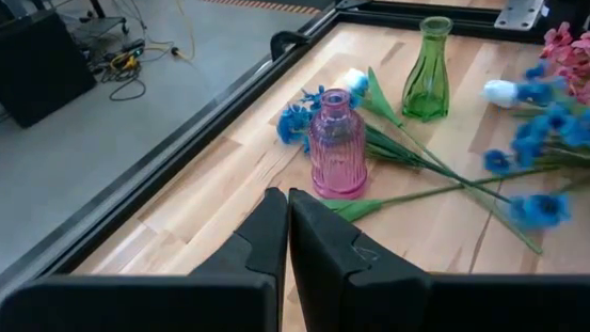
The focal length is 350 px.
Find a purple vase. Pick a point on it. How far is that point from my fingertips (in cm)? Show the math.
Where the fingertips would meet: at (288, 203), depth ≈ 11.0 cm
Purple vase: at (336, 125), depth ≈ 34.5 cm
Ahead = object depth − fingertip depth = 34.5 − 11.0 = 23.5 cm
Right of the fingertips ≈ 7.0 cm
Down from the fingertips ≈ -3.7 cm
Total distance = √(ahead² + right² + down²) = √(23.5² + 7.0² + (-3.7)²) = 24.8 cm
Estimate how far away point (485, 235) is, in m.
0.336
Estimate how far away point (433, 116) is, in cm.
46.5
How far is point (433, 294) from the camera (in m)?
0.035
